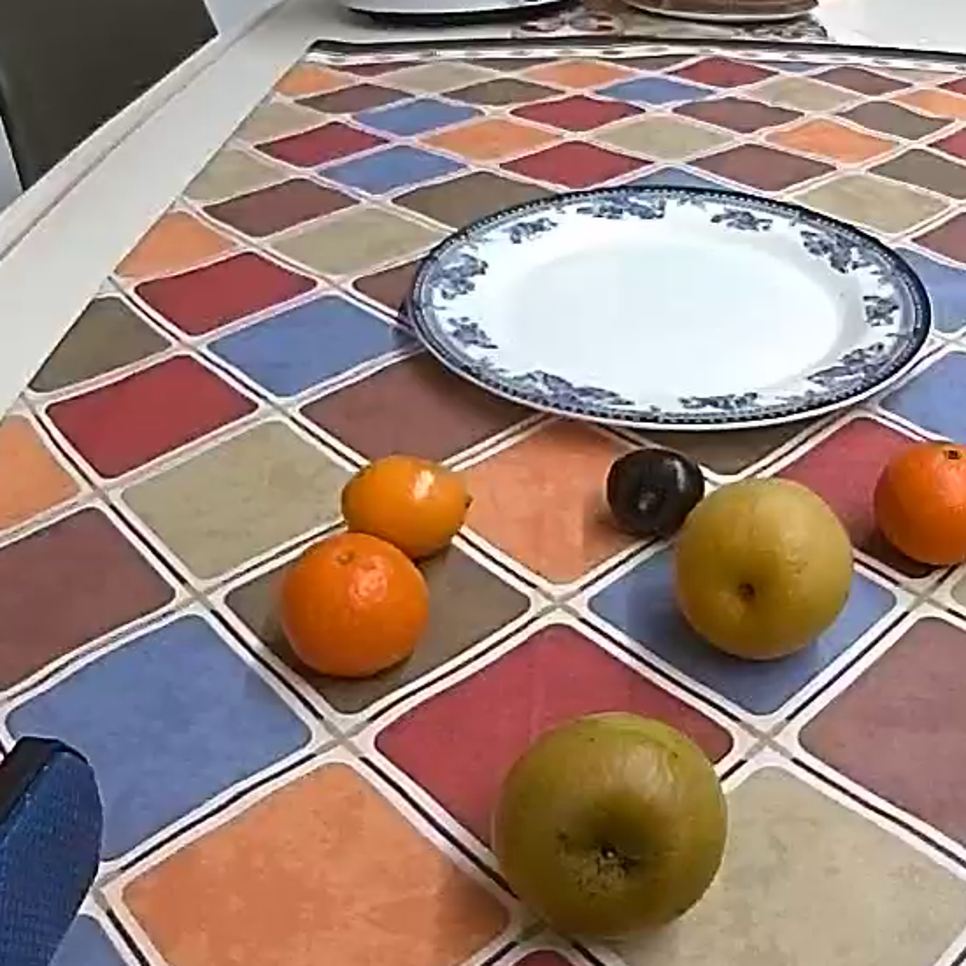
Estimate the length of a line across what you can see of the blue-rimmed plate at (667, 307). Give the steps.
Actual size: about 21.5 cm
Opposite edges: (415, 282), (928, 333)
Apparent size = sqrt((928 - 415)^2 + (333 - 282)^2) = 516 px
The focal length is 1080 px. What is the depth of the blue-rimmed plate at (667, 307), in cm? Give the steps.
Distance from the camera = focal length * actual size / apparent size = 1080 * 21.5 / 516 = 45.0 cm
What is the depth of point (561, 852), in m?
0.202
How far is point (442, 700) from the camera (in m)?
0.280
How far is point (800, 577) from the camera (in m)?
0.266
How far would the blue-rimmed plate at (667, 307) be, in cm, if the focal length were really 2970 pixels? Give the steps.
Distance from the camera = focal length * actual size / apparent size = 2970 * 21.5 / 516 = 123.8 cm
